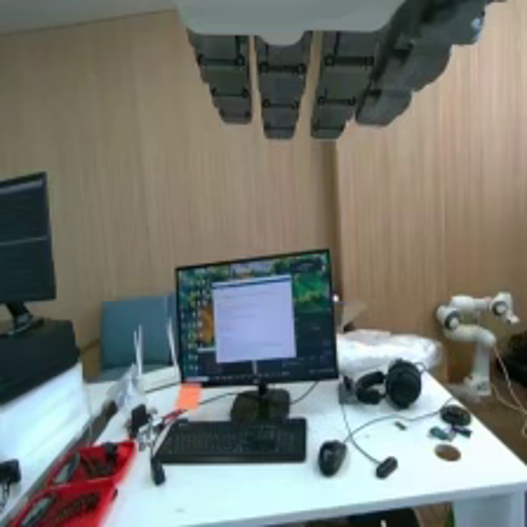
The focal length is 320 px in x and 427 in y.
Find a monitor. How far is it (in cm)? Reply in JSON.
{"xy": [262, 323], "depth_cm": 108.8}
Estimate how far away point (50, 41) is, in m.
2.663
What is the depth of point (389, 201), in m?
2.564
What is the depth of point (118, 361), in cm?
243.6
